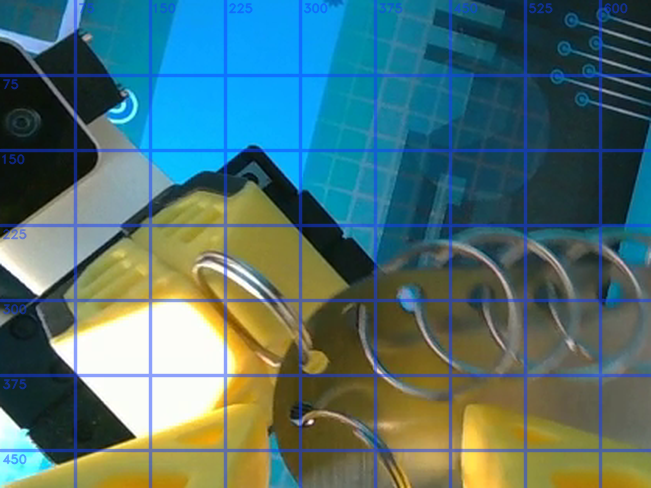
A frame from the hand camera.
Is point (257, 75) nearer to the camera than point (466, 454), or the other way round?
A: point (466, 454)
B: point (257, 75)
A: point (466, 454)
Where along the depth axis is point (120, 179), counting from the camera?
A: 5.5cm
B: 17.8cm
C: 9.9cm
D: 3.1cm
B: 17.8cm
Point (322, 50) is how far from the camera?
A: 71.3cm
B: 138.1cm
A: 71.3cm
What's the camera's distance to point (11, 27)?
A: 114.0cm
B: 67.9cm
B: 67.9cm
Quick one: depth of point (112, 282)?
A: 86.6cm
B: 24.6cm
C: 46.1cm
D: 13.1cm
D: 13.1cm
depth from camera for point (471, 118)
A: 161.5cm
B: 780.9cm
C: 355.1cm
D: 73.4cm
D: 73.4cm
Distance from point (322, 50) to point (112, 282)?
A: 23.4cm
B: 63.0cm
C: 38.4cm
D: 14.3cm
B: 63.0cm
